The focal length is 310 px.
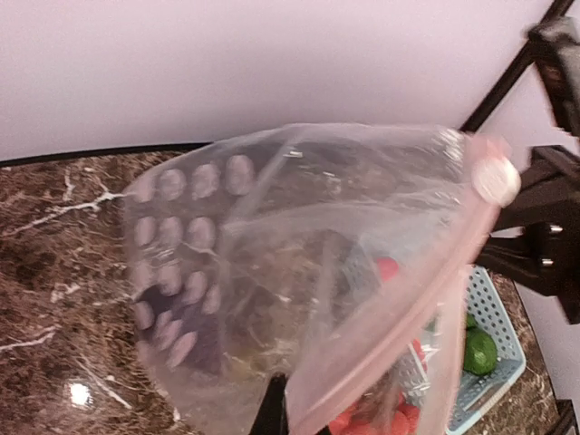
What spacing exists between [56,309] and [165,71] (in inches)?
14.21

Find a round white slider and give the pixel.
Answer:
[496,179]

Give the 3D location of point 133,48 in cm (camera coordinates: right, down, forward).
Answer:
(-20.5, -23.5, 35.2)

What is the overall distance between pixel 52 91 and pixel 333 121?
504 mm

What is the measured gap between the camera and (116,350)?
12.16 inches

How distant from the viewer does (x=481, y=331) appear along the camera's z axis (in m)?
0.392

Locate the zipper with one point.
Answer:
[399,349]

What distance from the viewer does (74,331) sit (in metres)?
0.303

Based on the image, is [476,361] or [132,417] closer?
[132,417]

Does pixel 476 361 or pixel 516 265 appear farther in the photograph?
pixel 476 361

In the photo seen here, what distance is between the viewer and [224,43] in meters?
0.392

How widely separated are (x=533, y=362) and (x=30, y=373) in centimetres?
84.5

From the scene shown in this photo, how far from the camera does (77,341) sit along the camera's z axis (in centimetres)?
29.8

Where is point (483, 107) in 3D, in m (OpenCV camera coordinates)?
(0.499, -0.276, 0.625)

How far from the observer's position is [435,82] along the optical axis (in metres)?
0.548

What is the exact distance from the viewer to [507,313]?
495mm

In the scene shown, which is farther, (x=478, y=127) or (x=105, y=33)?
(x=478, y=127)

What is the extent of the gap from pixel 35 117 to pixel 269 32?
1.291ft

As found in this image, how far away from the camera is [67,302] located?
31.8 centimetres
